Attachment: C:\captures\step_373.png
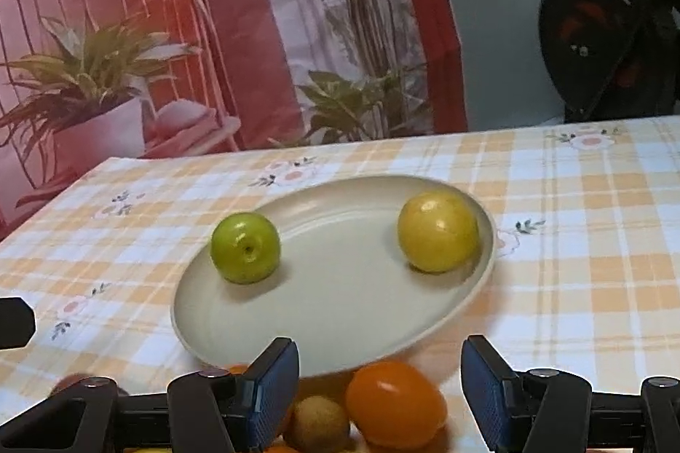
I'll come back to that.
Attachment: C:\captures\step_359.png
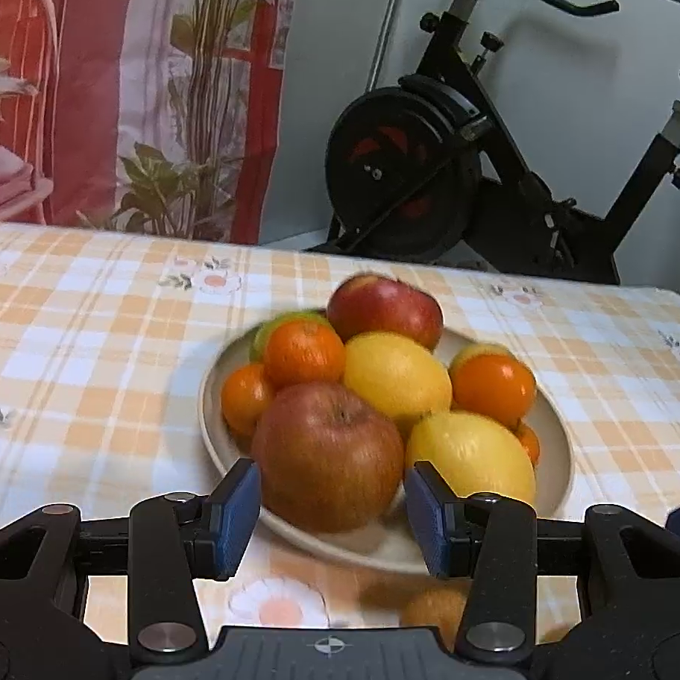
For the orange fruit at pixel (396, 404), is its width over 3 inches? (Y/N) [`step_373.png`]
N
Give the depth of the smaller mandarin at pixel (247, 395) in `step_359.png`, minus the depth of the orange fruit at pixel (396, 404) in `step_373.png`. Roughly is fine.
2 inches
